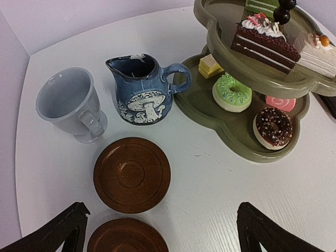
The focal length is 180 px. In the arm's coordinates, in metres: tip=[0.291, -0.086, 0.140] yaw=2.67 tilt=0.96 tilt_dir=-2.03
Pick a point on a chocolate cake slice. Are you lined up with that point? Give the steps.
Chocolate cake slice: pixel (262, 42)
Going straight down, the gripper lands at: (165, 215)
Offset right in the image ≈ 0.099 m
Offset up in the image ≈ 0.140 m
Image right, in the arm's axes = (cos(yaw), sin(yaw)) = (cos(2.67), sin(2.67)) = (-0.891, 0.454)
Image up, in the arm's axes = (-sin(yaw), cos(yaw)) = (-0.454, -0.891)
Move = offset right × image right + offset up × image up = 0.099 × (-0.891, 0.454) + 0.140 × (-0.454, -0.891) = (-0.152, -0.080) m
Goal = tip + move = (0.291, -0.086) + (-0.152, -0.080) = (0.139, -0.166) m
Length of the move = √((-0.152)² + (-0.080)²) = 0.172 m
Lined up (within 0.02 m)? 0.172 ≥ 0.02, so no
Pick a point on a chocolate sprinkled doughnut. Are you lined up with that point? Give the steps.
Chocolate sprinkled doughnut: pixel (273, 126)
Going straight down, the gripper lands at: (165, 215)
Offset right in the image ≈ 0.166 m
Offset up in the image ≈ 0.114 m
Image right, in the arm's axes = (cos(yaw), sin(yaw)) = (cos(2.67), sin(2.67)) = (-0.891, 0.454)
Image up, in the arm's axes = (-sin(yaw), cos(yaw)) = (-0.454, -0.891)
Move = offset right × image right + offset up × image up = 0.166 × (-0.891, 0.454) + 0.114 × (-0.454, -0.891) = (-0.200, -0.026) m
Goal = tip + move = (0.291, -0.086) + (-0.200, -0.026) = (0.091, -0.112) m
Length of the move = √((-0.200)² + (-0.026)²) = 0.202 m
Lined up (within 0.02 m)? 0.202 ≥ 0.02, so no
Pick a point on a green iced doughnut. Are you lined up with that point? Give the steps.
Green iced doughnut: pixel (232, 93)
Going straight down, the gripper lands at: (165, 215)
Offset right in the image ≈ 0.104 m
Offset up in the image ≈ 0.168 m
Image right, in the arm's axes = (cos(yaw), sin(yaw)) = (cos(2.67), sin(2.67)) = (-0.891, 0.454)
Image up, in the arm's axes = (-sin(yaw), cos(yaw)) = (-0.454, -0.891)
Move = offset right × image right + offset up × image up = 0.104 × (-0.891, 0.454) + 0.168 × (-0.454, -0.891) = (-0.169, -0.102) m
Goal = tip + move = (0.291, -0.086) + (-0.169, -0.102) = (0.122, -0.188) m
Length of the move = √((-0.169)² + (-0.102)²) = 0.197 m
Lined up (within 0.02 m)? 0.197 ≥ 0.02, so no
